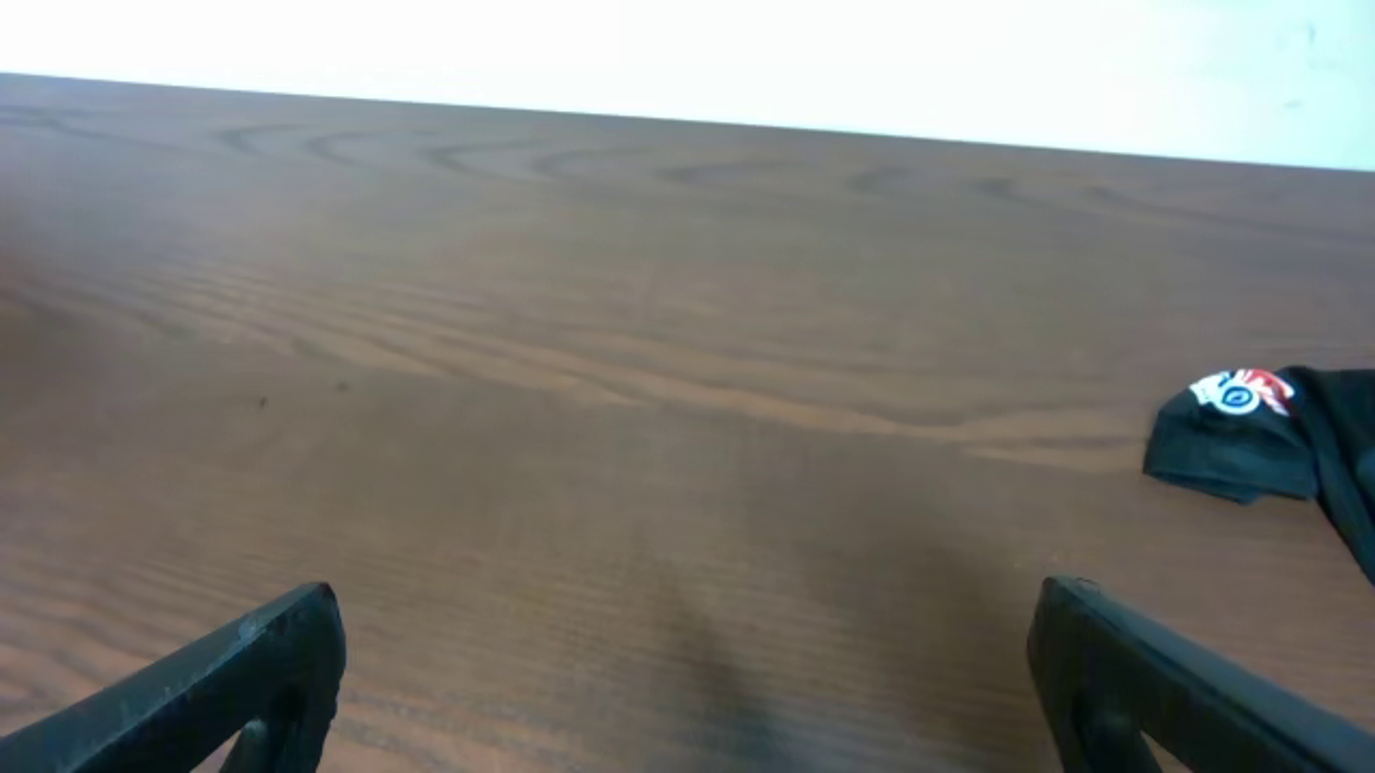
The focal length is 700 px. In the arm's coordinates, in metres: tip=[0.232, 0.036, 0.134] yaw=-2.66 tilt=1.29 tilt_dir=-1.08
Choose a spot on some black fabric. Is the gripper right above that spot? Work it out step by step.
Black fabric: at (1262, 441)
Spot straight below the gripper: below the picture
Offset right in the picture ≈ 0.238 m
Offset up in the picture ≈ 0.155 m
Picture right, in the arm's axes = (cos(yaw), sin(yaw)) = (cos(-2.66), sin(-2.66)) = (-0.886, -0.463)
Picture up, in the arm's axes = (-sin(yaw), cos(yaw)) = (0.463, -0.886)
Move = offset right · picture right + offset up · picture up = 0.238 · (-0.886, -0.463) + 0.155 · (0.463, -0.886) = (-0.139, -0.248) m
New position = tip + move = (0.232, 0.036) + (-0.139, -0.248) = (0.093, -0.212) m
Length of the move = √((-0.139)² + (-0.248)²) = 0.284 m
Lined up (within 0.02 m)? 0.284 ≥ 0.02, so no
